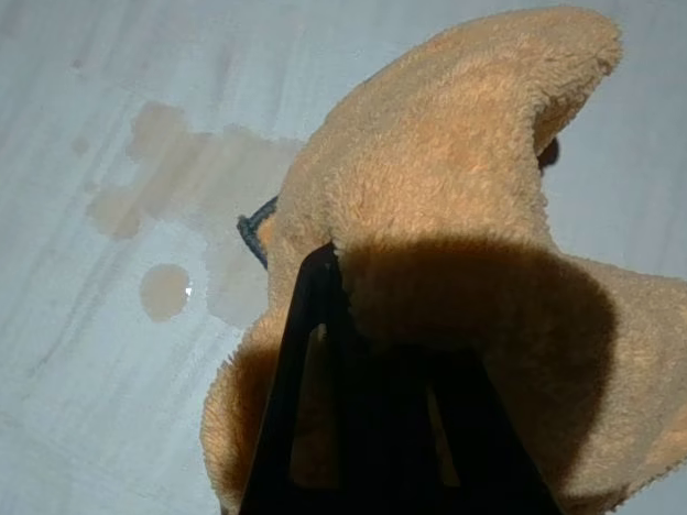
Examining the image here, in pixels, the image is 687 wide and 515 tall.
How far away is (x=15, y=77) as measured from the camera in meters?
0.273

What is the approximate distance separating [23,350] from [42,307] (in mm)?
17

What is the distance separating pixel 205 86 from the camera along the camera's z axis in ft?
0.878

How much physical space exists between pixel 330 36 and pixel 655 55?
11.6 centimetres

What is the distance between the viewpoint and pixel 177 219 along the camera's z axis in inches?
10.28

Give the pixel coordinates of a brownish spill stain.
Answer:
[197, 182]

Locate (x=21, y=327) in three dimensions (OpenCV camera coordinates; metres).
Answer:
(-0.121, 0.026, 0.259)

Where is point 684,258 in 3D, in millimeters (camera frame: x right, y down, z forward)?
(116, 1, 249)

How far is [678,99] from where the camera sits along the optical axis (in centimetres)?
25.7

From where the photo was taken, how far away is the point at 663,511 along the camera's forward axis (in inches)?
9.35

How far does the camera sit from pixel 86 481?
0.250 meters

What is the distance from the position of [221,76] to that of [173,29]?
0.089 ft

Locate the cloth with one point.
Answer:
(477, 164)

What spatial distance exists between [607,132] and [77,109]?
0.639 ft

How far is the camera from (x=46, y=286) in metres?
0.261

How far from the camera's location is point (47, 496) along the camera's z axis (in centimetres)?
25.0
